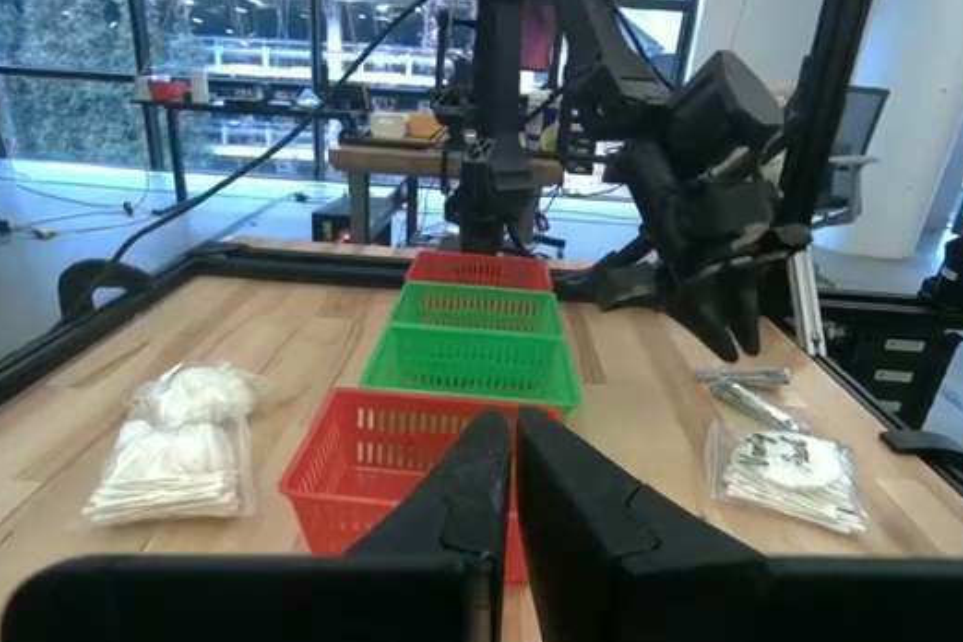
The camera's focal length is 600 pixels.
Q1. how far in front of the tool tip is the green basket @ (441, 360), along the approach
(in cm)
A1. Approx. 37.5 cm

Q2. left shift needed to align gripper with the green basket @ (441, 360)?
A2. Yes

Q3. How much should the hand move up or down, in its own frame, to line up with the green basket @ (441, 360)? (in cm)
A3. Down 14.5 cm

